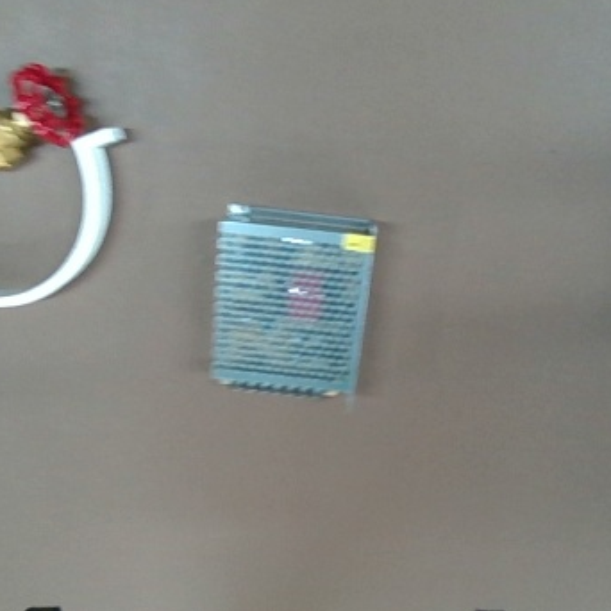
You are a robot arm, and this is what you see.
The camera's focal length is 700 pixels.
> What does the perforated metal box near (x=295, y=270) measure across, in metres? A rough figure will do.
0.10 m
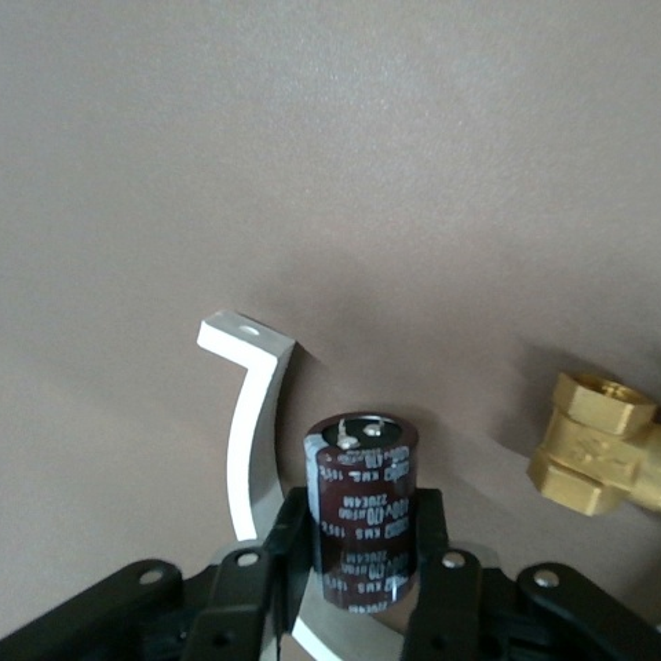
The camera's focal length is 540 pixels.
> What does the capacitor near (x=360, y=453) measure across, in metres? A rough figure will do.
0.03 m
